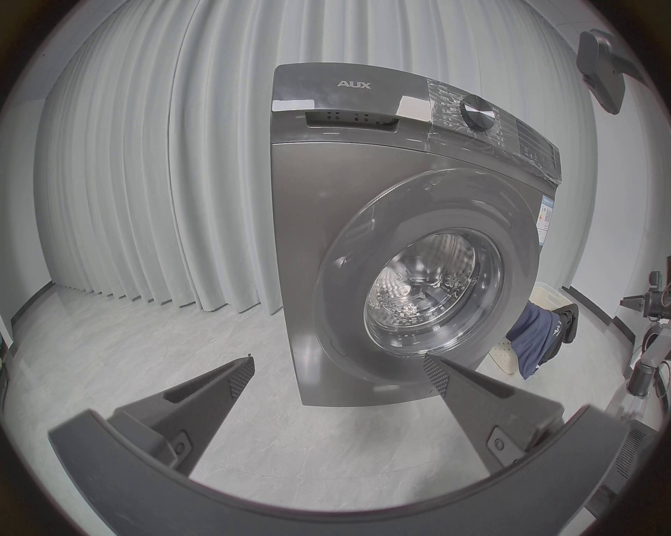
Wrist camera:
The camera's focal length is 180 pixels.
- In this picture, how far from the camera is point [349, 273]? Measure in inches. Roughly is fine. Tell me briefly.
- 11 inches.
- Would point [231, 320] be more than 60 inches from the camera in this shot?
- No.
- How much distance lies between point [349, 273] and point [361, 218], point to point? Measure in inches. Roughly is fine. Tell me briefly.
- That's roughly 3 inches.
- Which of point [366, 431] and point [361, 218] is at the greater distance from the camera? Tell me briefly.
- My answer is point [366, 431].
- How far is point [231, 352] from where the picture was taken? Measure in inches. Roughly is fine. Tell me briefly.
- Its depth is about 28 inches.
- Which is at less depth: point [376, 276] or point [241, 412]? Tell me briefly.
- It's point [376, 276].
- Estimate the real-world distance between point [366, 431] and point [231, 320]. Measure in inches. Roughly is fine. Tell me briefly.
- approx 32 inches
